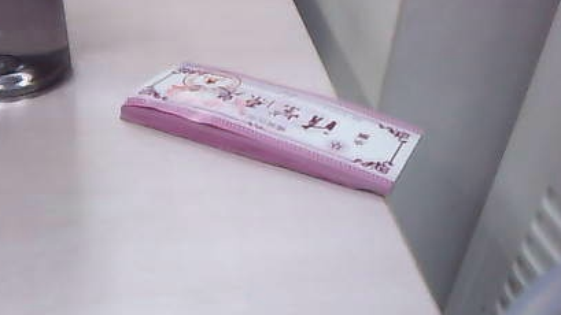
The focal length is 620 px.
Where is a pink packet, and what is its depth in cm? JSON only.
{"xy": [270, 125], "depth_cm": 27.7}
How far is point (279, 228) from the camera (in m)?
0.236
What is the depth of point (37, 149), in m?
0.269
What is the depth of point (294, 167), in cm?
26.6
